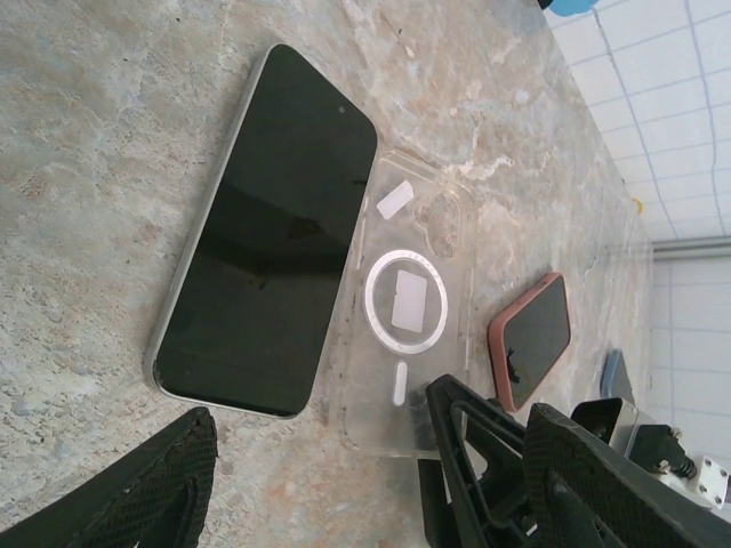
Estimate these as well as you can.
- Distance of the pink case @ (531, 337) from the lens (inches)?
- approximately 14.1 in
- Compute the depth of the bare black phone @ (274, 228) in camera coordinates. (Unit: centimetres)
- approximately 17.9 cm
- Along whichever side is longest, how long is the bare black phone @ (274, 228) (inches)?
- approximately 5.7 in
